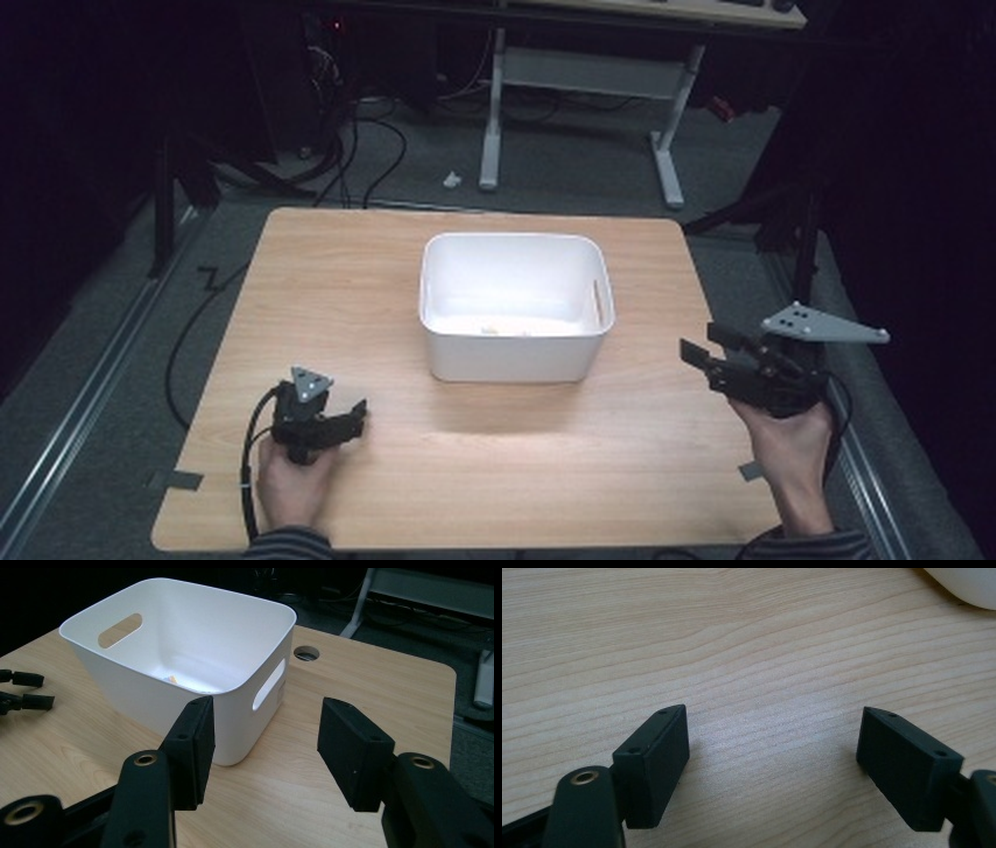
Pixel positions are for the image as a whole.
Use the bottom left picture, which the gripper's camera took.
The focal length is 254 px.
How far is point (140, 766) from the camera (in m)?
0.065
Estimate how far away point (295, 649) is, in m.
0.502
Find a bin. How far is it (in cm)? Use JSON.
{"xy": [150, 695], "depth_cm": 27.4}
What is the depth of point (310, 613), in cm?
187.4
